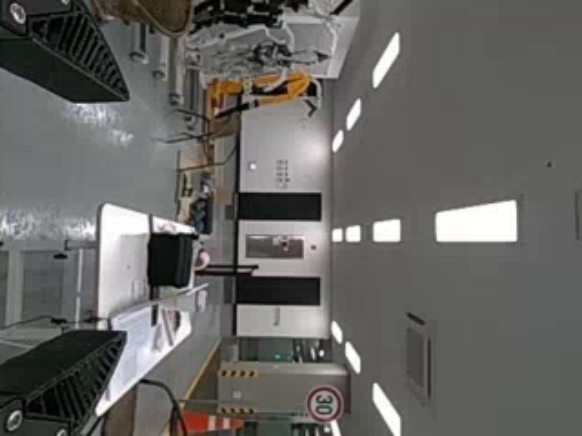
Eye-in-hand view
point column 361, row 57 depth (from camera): 6.90 m
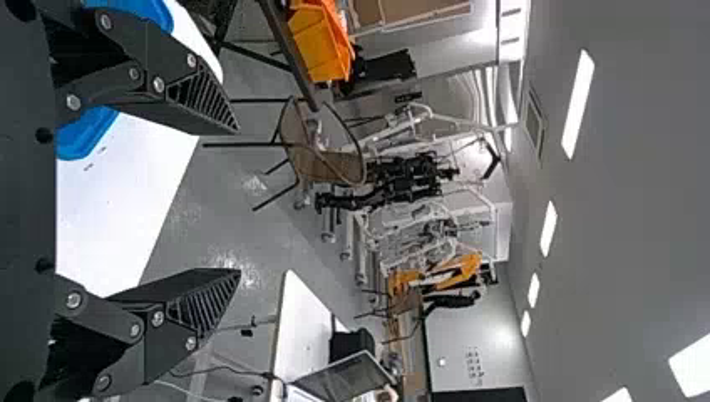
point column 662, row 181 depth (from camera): 2.58 m
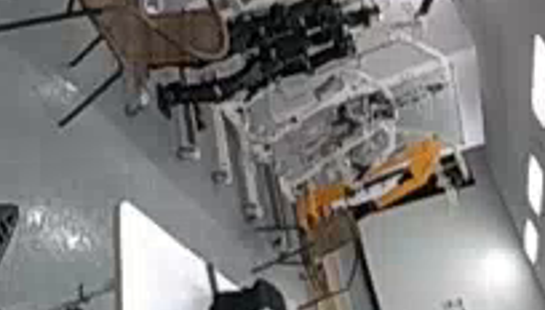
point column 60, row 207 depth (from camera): 2.17 m
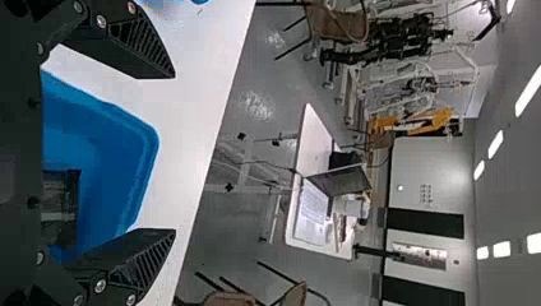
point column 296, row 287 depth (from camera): 1.78 m
